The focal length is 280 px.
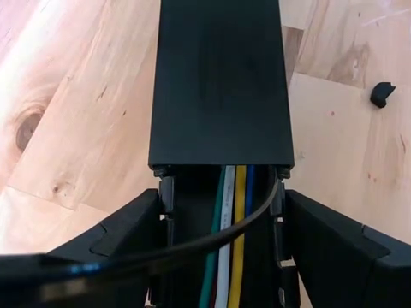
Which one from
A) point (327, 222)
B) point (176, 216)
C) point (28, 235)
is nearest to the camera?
point (327, 222)

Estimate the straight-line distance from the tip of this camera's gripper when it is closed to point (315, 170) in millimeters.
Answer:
60

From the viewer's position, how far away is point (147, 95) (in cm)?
16.1

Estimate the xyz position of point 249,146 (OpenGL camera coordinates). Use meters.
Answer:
(0.015, 0.003, -0.095)

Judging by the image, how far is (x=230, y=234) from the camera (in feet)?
0.262

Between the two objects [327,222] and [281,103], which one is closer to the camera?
[327,222]

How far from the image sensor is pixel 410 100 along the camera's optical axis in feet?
0.501

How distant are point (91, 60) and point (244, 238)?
0.142 meters

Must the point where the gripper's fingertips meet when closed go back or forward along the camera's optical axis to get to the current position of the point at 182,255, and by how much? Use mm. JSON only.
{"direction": "back", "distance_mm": 39}

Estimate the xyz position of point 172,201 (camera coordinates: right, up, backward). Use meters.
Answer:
(-0.012, -0.017, -0.097)

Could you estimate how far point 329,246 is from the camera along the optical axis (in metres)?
0.075

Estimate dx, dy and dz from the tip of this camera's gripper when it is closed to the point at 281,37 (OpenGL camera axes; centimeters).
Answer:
(2.2, 6.6, 0.0)

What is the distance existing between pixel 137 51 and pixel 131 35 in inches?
0.53

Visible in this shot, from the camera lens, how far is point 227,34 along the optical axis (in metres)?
0.109

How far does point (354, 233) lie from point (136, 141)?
0.374 feet

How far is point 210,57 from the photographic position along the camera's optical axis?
10.6 centimetres

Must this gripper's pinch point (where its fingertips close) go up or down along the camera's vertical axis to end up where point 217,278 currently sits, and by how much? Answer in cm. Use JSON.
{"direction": "down", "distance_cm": 2.2}

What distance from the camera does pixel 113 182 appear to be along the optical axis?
14.5cm

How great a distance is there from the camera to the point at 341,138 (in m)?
0.147

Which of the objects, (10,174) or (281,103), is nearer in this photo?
(281,103)

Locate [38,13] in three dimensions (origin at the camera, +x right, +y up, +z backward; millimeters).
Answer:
(-113, 95, -185)

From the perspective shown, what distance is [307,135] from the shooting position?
149mm

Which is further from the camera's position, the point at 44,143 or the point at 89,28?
the point at 89,28

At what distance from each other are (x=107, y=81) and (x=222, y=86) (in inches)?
3.64

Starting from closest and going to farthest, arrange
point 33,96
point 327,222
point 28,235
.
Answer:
point 327,222 < point 28,235 < point 33,96

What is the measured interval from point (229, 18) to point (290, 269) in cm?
9.7

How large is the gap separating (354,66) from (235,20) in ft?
0.290
